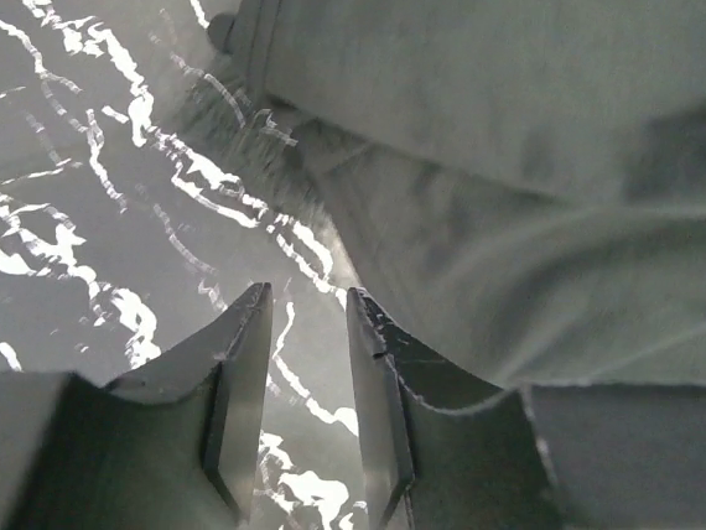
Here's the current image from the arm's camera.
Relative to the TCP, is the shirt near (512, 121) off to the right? Yes.
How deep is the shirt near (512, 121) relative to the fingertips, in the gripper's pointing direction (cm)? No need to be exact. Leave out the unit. 8
